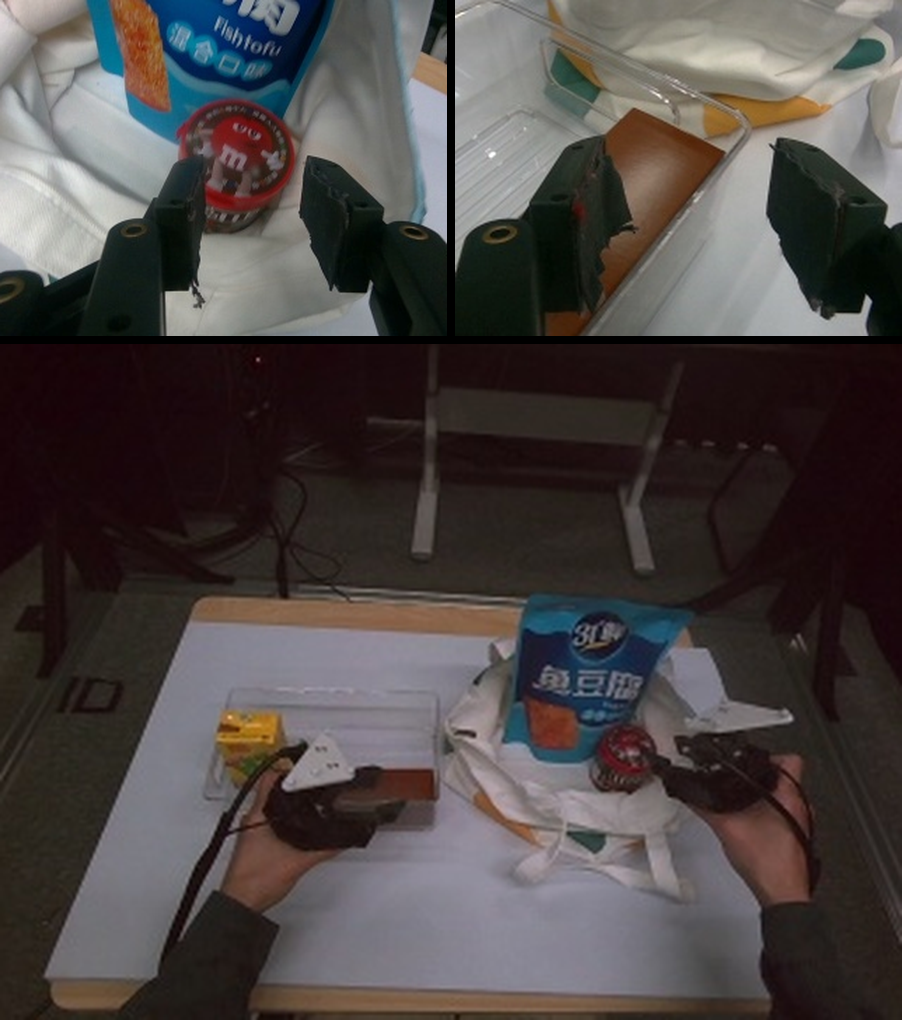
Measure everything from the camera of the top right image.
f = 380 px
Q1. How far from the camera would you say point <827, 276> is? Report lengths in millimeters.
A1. 77

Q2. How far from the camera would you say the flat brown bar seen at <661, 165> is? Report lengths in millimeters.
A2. 154

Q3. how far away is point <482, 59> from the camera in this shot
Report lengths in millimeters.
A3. 228

